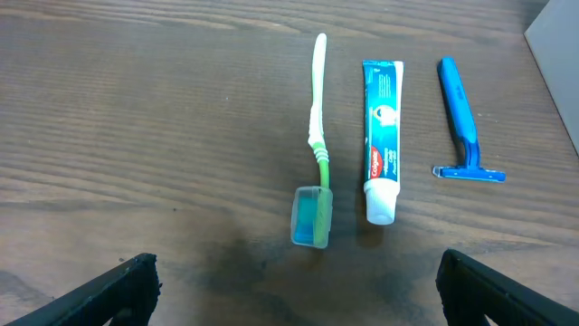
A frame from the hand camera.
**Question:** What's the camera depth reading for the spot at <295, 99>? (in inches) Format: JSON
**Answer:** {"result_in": 9.3}

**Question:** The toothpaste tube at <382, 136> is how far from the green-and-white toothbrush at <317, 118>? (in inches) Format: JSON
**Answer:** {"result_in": 2.0}

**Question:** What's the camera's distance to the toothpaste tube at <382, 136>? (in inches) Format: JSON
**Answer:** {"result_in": 7.7}

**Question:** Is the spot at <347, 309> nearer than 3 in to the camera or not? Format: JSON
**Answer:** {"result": false}

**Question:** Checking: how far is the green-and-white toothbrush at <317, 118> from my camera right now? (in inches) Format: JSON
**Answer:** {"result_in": 8.8}

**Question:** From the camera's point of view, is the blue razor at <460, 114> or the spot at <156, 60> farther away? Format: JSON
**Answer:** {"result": "spot at <156, 60>"}

